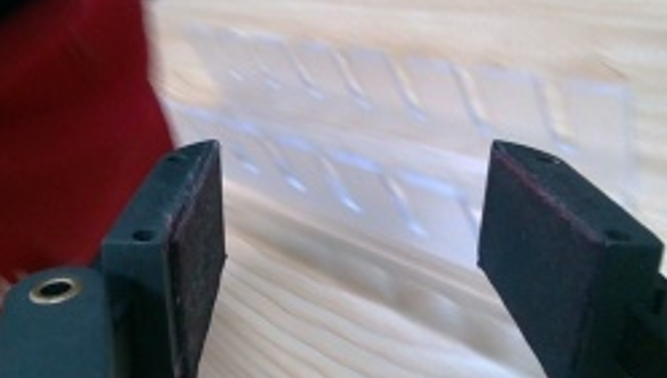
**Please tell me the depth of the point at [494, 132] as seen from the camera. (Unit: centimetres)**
28.7 centimetres.

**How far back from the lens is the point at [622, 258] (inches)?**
2.9 inches.

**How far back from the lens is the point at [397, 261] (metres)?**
0.291 metres.

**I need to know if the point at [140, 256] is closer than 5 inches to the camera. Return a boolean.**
True

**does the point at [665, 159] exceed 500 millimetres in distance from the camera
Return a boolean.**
False

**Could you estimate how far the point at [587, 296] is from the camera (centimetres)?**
7.6 centimetres.

